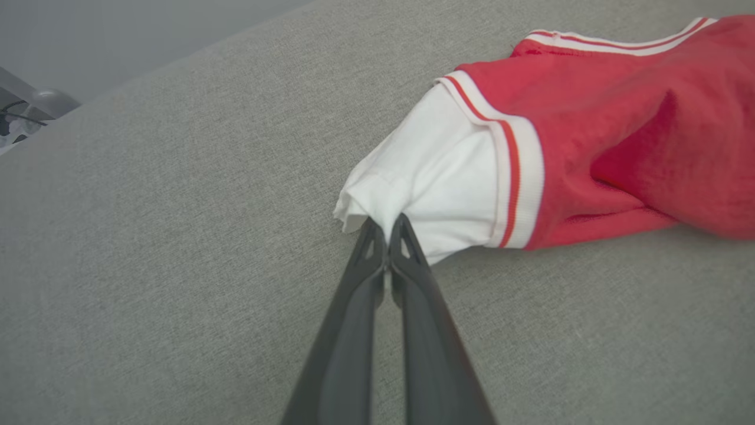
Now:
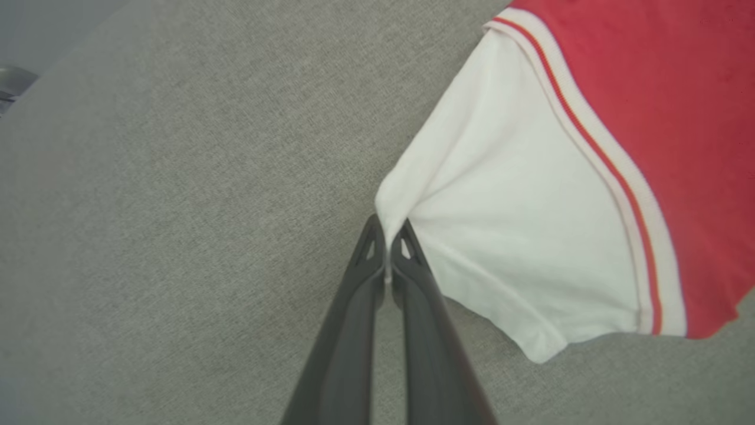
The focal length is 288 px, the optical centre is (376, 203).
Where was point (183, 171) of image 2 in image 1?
[205, 189]
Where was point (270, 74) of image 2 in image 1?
[298, 122]
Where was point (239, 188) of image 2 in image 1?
[252, 209]
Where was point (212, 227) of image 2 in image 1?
[219, 241]
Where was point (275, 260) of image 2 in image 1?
[272, 278]
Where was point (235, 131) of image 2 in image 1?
[259, 162]
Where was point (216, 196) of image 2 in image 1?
[230, 213]
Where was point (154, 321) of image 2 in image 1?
[137, 327]
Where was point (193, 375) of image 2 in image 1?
[162, 391]
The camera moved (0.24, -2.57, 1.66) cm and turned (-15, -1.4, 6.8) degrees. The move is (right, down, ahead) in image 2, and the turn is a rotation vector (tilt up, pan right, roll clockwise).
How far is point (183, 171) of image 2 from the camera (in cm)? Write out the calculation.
Same point in image 1: (205, 189)
Lens distortion: small
Corrected for the turn = (205, 189) rotated by (15, 1.4, -6.8) degrees = (203, 133)
Parallax in y = 133 − 171 = -38 px
Pixels from centre = 133 − 203 = -70 px
Depth = (focal length × move down − pixels from centre × move ahead) / parallax = (288 × (-2.57) − (-70) × 1.66) / (-38) = (-740.16 − (-116.2)) / (-38) = -623.96 / (-38) = 16.4 cm
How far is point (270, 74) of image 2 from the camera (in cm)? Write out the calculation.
Same point in image 1: (298, 122)
Lens distortion: small
Corrected for the turn = (298, 122) rotated by (15, 1.4, -6.8) degrees = (282, 44)
Parallax in y = 44 − 74 = -30 px
Pixels from centre = 44 − 203 = -159 px
Depth = (focal length × move down − pixels from centre × move ahead) / parallax = (288 × (-2.57) − (-159) × 1.66) / (-30) = (-740.16 − (-263.94)) / (-30) = -476.22 / (-30) = 15.9 cm
